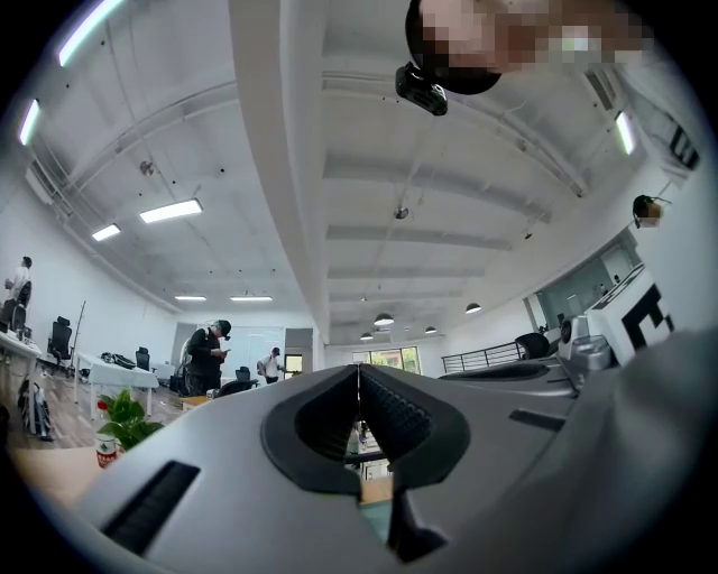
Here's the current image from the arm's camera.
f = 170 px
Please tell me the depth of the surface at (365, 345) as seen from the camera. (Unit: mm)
7087

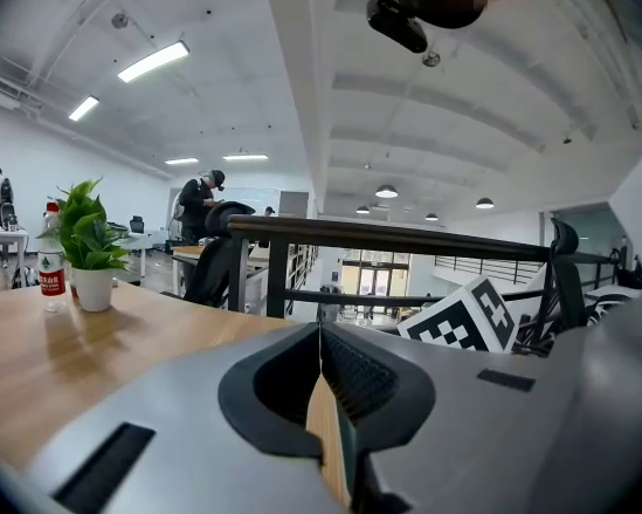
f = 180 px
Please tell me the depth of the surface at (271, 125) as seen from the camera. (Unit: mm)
3664

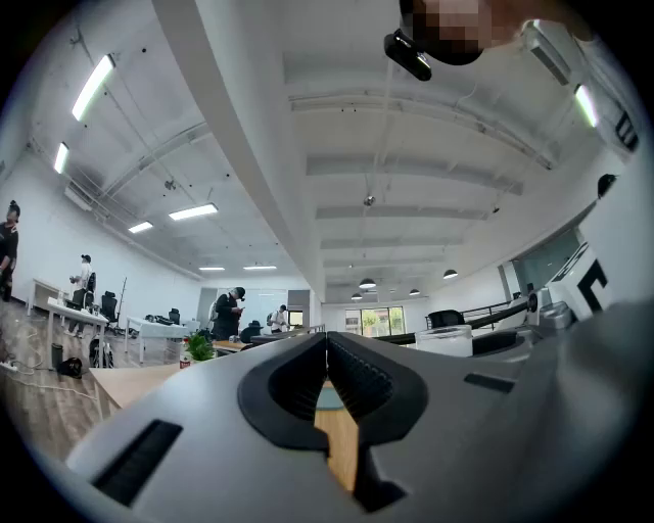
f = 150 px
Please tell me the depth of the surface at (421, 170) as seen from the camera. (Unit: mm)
2496

